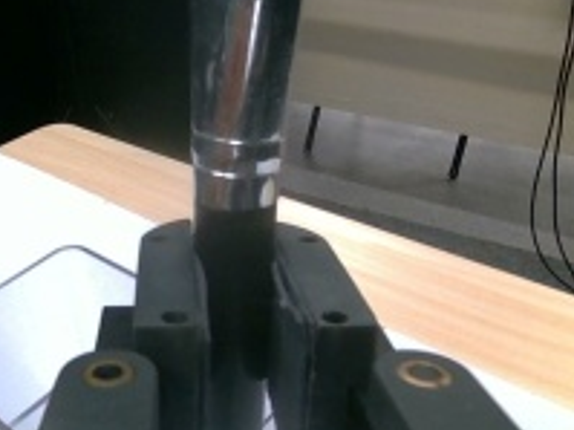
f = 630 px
<question>Depth estimate for the silver ferrule @ 240,64, please. In inches, please. Roughly is fine.</question>
<answer>Around 3 inches.</answer>
<question>How much further from the camera does the surface at 82,255 appear to be than the handle @ 240,310 in inches? Roughly is fine.</question>
<answer>The gap is 4 inches.</answer>
<question>what is distance of the surface at 419,367 to the camera
In inches, please. Roughly is fine.</question>
<answer>About 3 inches.</answer>
<question>Determine whether the surface at 255,411 is positioned at a distance of less than 1.5 inches from the camera.</question>
<answer>nope</answer>
<question>Please compute the straight-line distance between the surface at 471,177 and the handle @ 240,310. In inches, please. Roughly is fine.</question>
<answer>Roughly 69 inches.</answer>
<question>how far away is the surface at 376,417 from the camera in this shot
In inches, please. Roughly is fine.</question>
<answer>It's about 3 inches away.</answer>
<question>Is it the surface at 457,249 or the surface at 471,177 that's closer to the camera?</question>
<answer>Should be the surface at 457,249.</answer>
